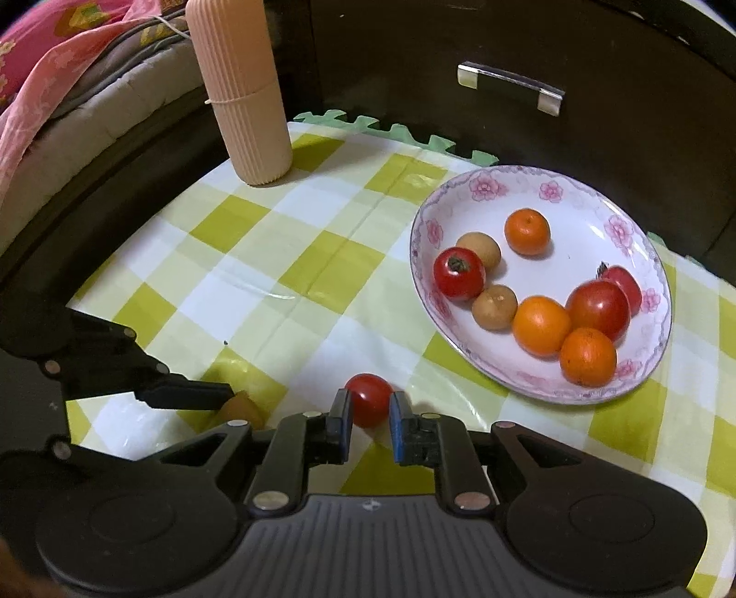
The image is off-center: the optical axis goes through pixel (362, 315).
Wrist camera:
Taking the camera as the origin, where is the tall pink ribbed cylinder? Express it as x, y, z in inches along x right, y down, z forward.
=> [-3.9, -5.8, 9.5]
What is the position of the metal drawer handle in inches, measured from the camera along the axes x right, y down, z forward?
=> [5.4, -6.7, 7.6]
